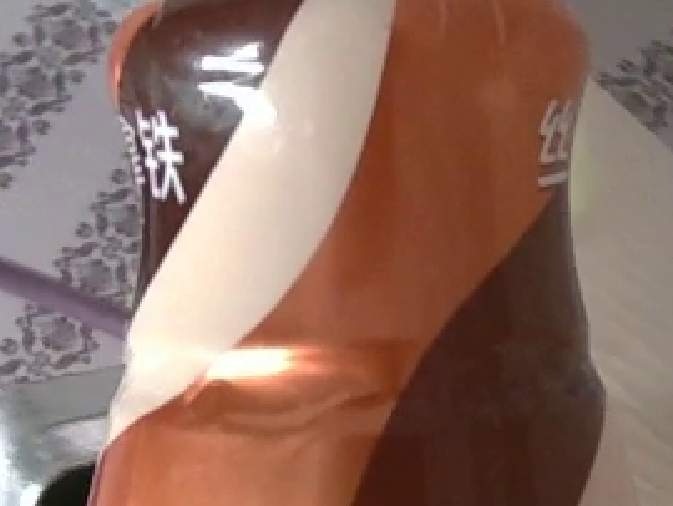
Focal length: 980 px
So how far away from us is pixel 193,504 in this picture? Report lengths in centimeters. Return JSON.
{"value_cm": 7}
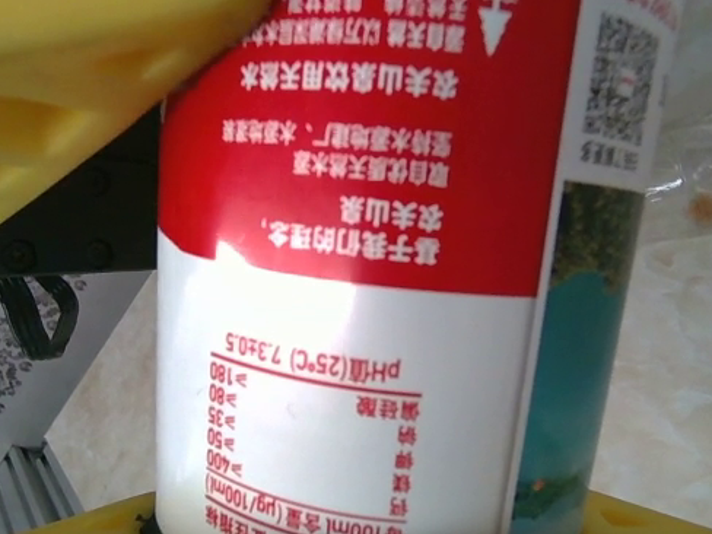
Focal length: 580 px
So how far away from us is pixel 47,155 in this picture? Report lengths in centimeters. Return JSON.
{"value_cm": 6}
